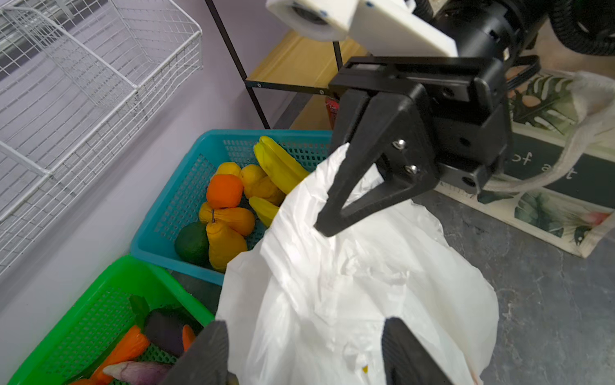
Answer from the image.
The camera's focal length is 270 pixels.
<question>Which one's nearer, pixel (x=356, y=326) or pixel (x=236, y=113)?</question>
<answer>Pixel (x=356, y=326)</answer>
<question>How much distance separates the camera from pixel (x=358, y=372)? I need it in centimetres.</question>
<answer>14.0 cm</answer>
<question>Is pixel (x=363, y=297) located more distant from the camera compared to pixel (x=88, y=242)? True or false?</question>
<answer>False</answer>
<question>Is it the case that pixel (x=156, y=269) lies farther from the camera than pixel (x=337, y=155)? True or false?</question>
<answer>True</answer>
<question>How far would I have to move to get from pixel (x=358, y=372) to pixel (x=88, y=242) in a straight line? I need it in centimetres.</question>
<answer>46.7 cm</answer>
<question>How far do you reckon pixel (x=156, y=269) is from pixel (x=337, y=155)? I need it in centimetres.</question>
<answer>37.2 cm</answer>
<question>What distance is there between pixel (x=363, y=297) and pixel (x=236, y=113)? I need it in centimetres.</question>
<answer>55.0 cm</answer>
